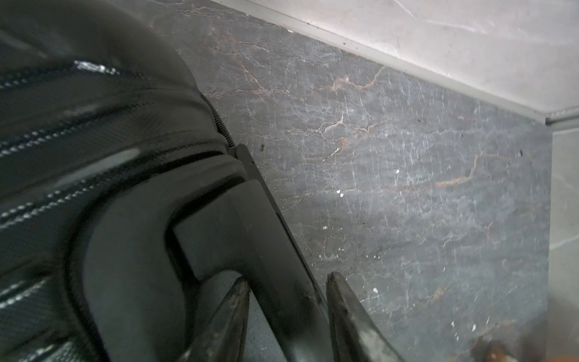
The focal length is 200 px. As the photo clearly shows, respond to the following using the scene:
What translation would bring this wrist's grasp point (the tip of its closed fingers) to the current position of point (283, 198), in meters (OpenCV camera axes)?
(-0.007, -0.021, 0.184)

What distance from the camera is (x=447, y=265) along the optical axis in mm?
337

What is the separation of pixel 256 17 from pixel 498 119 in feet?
1.540

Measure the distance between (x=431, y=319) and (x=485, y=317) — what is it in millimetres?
114

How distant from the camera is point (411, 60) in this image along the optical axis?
0.343m

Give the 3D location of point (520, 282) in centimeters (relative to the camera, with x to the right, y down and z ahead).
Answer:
(42.8, 18.5, 37.3)

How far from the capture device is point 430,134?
344 mm

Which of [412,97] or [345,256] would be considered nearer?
[345,256]

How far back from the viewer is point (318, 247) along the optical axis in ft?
0.941

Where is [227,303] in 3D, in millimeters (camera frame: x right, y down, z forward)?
(-23, 45, 76)

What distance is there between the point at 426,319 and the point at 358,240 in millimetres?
170

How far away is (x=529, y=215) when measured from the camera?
38.8cm

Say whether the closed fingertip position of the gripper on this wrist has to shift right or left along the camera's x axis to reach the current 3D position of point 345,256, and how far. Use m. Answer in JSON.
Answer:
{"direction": "right", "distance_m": 0.083}

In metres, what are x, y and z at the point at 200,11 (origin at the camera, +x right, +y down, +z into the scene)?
(-0.117, -0.203, 0.267)

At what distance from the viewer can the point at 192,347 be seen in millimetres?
61

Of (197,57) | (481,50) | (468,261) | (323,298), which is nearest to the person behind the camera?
(323,298)

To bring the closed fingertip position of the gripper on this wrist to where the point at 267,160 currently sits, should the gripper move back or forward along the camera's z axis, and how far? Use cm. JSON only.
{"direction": "forward", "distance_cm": 18.1}

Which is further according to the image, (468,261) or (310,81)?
(468,261)

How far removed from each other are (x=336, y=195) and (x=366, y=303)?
6.16 inches

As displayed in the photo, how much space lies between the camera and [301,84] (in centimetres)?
29.4

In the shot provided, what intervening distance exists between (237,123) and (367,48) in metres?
0.237

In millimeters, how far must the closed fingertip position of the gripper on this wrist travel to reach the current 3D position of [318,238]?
200

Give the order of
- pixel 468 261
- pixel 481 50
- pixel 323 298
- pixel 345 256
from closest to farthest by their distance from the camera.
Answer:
1. pixel 323 298
2. pixel 345 256
3. pixel 481 50
4. pixel 468 261

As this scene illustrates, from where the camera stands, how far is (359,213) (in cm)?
30.5

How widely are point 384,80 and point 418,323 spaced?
0.366 m

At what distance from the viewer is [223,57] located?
0.888ft

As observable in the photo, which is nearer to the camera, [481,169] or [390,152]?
[390,152]
